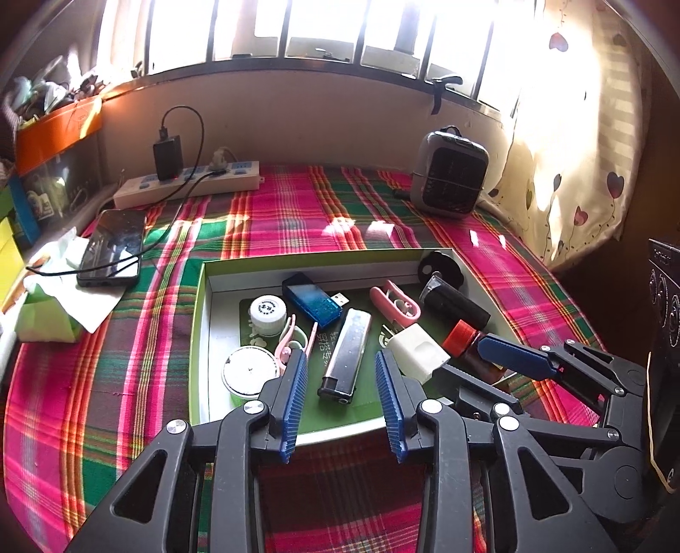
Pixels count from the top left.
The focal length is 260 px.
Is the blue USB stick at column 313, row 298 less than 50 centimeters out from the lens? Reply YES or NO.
YES

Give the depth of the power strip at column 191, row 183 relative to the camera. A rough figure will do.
I'd say 33 centimeters.

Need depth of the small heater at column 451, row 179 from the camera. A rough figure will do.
It's about 35 centimeters away.

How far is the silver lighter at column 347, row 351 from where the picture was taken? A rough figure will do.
Around 18 centimeters.

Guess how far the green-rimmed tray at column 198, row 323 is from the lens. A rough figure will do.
Around 16 centimeters.

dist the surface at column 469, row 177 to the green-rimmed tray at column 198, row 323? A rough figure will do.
Looks like 40 centimeters.

